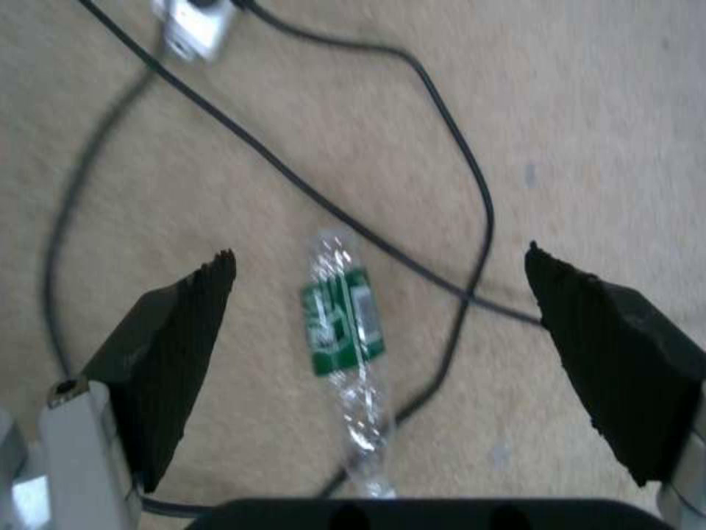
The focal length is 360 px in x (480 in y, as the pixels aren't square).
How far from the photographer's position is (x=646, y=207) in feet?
1.264

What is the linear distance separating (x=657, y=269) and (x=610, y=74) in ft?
0.551

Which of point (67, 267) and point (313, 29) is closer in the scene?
point (67, 267)

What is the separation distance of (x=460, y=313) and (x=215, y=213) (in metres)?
0.227

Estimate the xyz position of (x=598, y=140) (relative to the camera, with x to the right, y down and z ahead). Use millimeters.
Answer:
(263, -102, 383)

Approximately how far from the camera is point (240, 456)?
11.10 inches

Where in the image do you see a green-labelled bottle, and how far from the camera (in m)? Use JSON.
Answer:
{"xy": [346, 324], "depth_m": 0.261}

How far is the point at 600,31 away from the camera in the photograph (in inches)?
15.73

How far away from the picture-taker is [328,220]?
31.8cm

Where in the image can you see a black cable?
[406,259]

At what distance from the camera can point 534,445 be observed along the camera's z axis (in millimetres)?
328

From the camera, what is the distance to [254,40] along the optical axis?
0.321m

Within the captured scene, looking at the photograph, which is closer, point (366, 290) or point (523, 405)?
point (366, 290)

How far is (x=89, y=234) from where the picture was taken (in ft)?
0.916

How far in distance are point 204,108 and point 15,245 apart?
0.160 meters

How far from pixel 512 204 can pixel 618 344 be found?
0.951 feet

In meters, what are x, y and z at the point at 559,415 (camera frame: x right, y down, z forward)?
(0.193, 0.106, 0.336)

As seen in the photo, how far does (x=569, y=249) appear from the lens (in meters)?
0.361
